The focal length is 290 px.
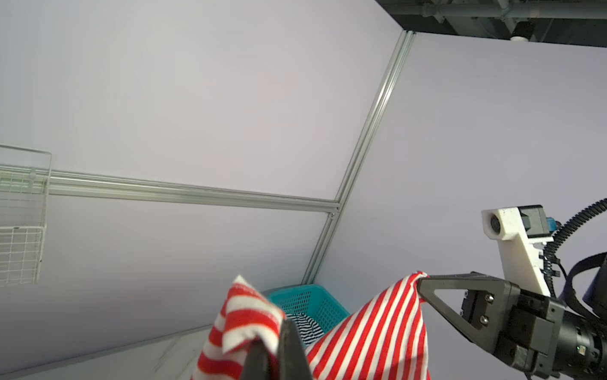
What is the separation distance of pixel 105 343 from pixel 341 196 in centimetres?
75.2

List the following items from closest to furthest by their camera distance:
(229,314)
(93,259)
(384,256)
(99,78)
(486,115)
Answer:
(229,314) → (99,78) → (93,259) → (486,115) → (384,256)

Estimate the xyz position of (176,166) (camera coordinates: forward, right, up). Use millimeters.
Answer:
(587, -270, 46)

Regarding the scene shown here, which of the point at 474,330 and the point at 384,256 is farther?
the point at 384,256

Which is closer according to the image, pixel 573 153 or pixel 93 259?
pixel 93 259

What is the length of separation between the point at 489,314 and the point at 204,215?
568mm

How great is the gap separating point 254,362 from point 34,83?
53.4 centimetres

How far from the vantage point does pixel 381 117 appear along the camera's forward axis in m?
0.94

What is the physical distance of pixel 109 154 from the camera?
494mm

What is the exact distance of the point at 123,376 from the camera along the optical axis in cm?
61.2

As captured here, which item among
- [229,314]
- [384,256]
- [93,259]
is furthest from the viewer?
[384,256]

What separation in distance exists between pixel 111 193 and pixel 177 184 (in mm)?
127

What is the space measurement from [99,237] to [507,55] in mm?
994

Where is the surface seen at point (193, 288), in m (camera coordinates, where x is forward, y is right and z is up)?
(0.757, -0.296, -0.244)

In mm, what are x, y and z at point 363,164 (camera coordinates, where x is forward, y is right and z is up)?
(973, 193, 80)

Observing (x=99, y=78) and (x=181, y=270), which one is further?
(x=181, y=270)

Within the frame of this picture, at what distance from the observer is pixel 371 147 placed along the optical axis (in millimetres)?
954

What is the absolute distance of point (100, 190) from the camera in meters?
0.50

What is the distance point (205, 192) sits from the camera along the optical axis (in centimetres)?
64.8

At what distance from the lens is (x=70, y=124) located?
0.44 meters

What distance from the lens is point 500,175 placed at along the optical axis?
0.73 meters

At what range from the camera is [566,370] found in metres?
0.30

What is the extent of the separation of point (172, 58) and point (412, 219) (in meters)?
0.72
